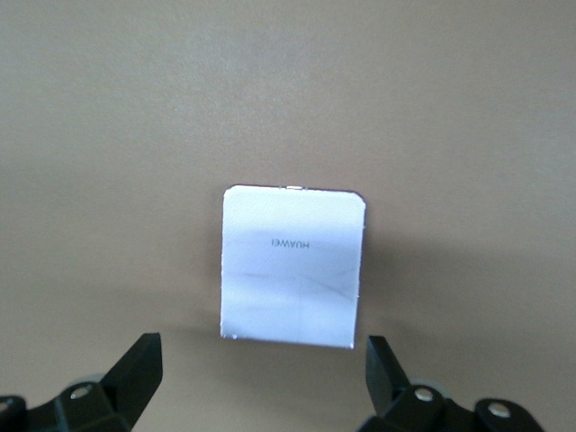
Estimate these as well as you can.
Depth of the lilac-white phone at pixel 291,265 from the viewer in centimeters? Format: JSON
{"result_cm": 18.6}

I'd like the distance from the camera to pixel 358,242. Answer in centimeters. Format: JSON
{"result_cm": 18.3}

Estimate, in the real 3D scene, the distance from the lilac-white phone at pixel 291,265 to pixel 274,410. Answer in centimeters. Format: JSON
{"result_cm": 9.7}

